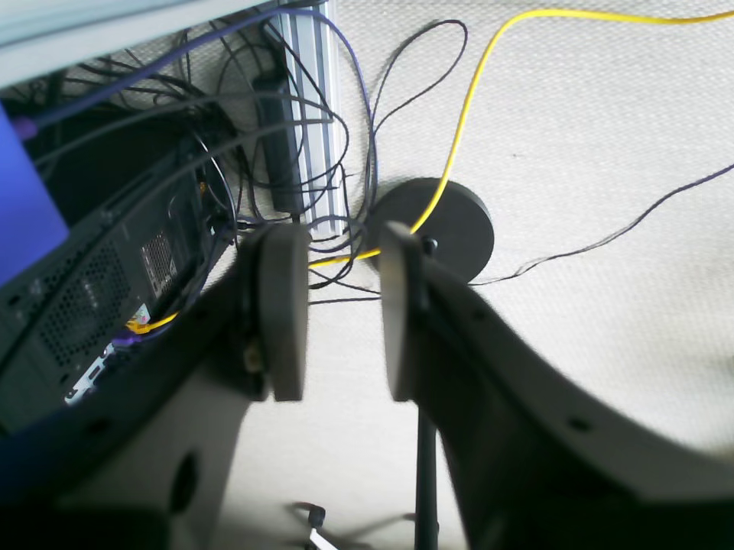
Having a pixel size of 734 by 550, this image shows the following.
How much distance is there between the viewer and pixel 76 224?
39.7cm

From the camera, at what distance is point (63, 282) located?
0.364m

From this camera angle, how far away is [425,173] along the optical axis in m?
0.674

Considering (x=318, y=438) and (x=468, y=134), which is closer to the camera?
(x=468, y=134)

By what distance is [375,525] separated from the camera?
1.515m

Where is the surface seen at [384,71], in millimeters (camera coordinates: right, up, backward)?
(23, 284, -587)

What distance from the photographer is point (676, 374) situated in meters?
0.890

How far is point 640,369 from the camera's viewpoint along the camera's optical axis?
2.917 feet

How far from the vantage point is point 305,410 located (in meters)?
1.117

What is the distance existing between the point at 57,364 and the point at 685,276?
0.910 metres

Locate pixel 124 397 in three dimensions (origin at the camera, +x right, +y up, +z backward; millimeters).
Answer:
(-37, -19, -62)

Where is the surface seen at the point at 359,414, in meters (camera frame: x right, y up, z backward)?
(-0.021, -0.366, -1.098)

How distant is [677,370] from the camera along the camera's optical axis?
0.881 m

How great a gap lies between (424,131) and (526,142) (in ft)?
0.488

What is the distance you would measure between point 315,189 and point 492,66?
30.3 cm

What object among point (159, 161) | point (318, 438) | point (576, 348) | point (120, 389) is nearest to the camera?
point (120, 389)

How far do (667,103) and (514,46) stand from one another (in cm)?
22.0

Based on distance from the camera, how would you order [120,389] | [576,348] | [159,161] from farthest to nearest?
[576,348], [159,161], [120,389]

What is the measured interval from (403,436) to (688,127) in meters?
0.908

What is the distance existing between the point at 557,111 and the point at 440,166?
0.571ft

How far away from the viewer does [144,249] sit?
1.673 ft

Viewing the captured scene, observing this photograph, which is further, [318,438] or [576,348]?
[318,438]

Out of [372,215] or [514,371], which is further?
[372,215]
